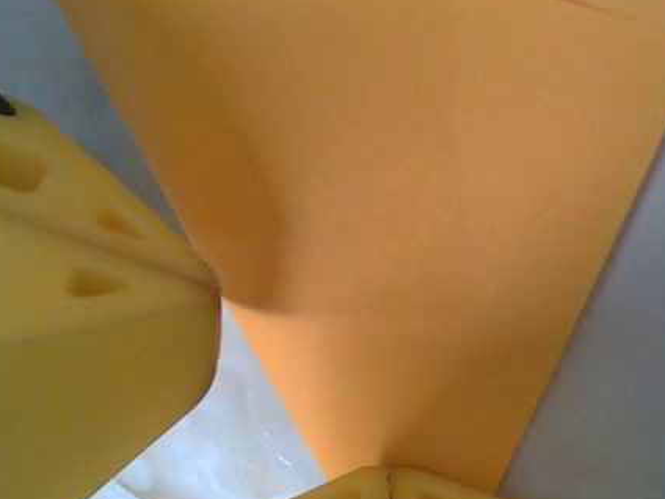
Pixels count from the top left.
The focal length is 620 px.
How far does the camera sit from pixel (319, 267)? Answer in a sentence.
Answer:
Pixel (319, 267) lies at roughly 9 cm from the camera.
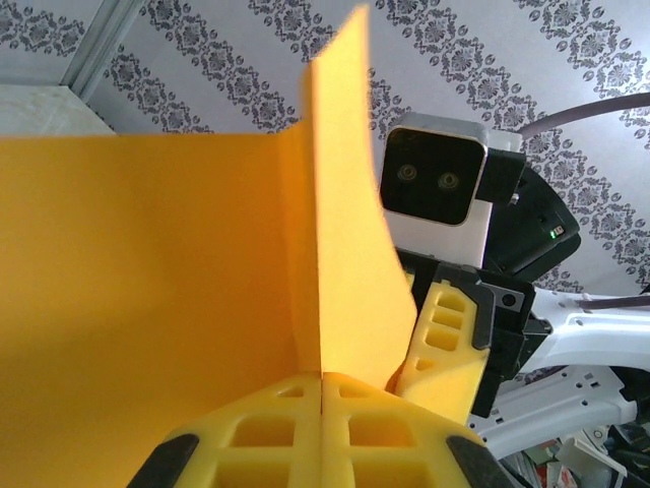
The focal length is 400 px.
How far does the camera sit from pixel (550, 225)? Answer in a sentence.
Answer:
Pixel (550, 225) lies at roughly 24 cm from the camera.
